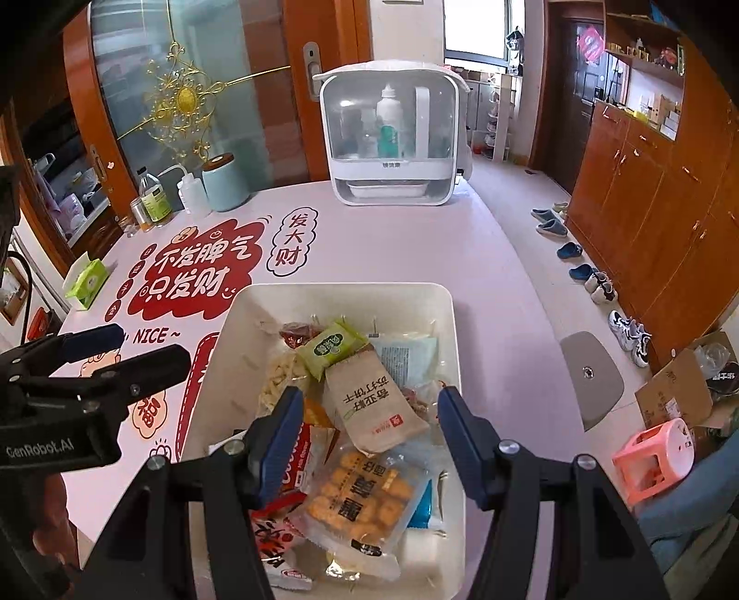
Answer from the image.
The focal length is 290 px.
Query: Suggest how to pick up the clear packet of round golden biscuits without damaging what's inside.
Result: Grip it gently to avoid crushing.
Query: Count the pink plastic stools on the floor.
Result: There is one pink plastic stool.
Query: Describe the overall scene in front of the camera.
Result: A cream-coloured tub full of packaged snacks sits on a pale pinkish table decorated with red Chinese lettering. Behind it are a white appliance with a see-through front and a glass door with a gold ornament. To the right, shoes are lined up on the floor beside tall wooden cabinets.
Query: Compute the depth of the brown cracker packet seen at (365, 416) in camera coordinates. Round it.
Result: Somewhere near 23 cm.
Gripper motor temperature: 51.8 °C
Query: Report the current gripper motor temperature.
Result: 51.8 °C
